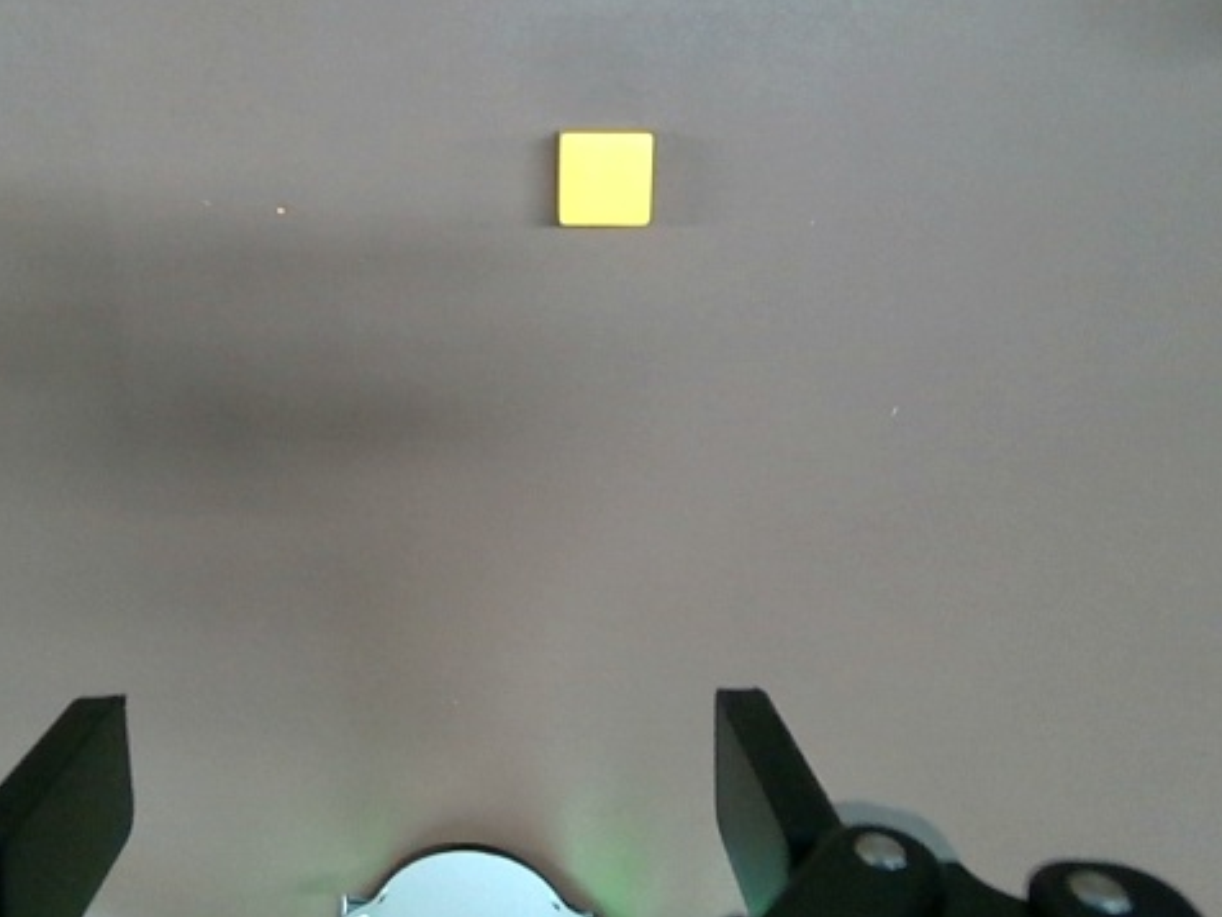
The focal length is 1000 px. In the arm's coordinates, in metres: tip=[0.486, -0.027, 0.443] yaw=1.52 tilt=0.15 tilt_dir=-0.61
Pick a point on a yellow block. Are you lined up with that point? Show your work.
Yellow block: pixel (604, 165)
Spot straight below the gripper: (522, 267)
Gap right in the image ≈ 0.046 m
Gap up in the image ≈ 0.062 m
Image right, in the arm's axes = (cos(yaw), sin(yaw)) = (cos(1.52), sin(1.52)) = (0.051, 0.999)
Image up, in the arm's axes = (-sin(yaw), cos(yaw)) = (-0.999, 0.051)
Move = gap right * image right + gap up * image up = 0.046 * (0.051, 0.999) + 0.062 * (-0.999, 0.051) = (-0.060, 0.049) m
New position = tip + move = (0.486, -0.027) + (-0.060, 0.049) = (0.426, 0.022) m
Distance to move = sqrt((-0.060)^2 + 0.049^2) = 0.077 m
Lined up (within 0.02 m)? 0.077 >= 0.02, so no
